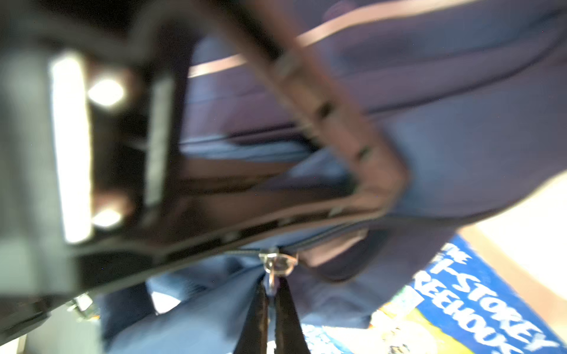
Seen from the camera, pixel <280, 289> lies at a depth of 8.2 cm.
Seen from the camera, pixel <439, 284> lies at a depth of 17.4 cm.
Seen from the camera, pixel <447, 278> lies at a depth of 17.1 cm.
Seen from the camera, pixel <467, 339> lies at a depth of 16.7 cm.
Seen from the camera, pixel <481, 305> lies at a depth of 16.3 cm.
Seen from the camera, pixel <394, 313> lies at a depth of 18.7 cm.
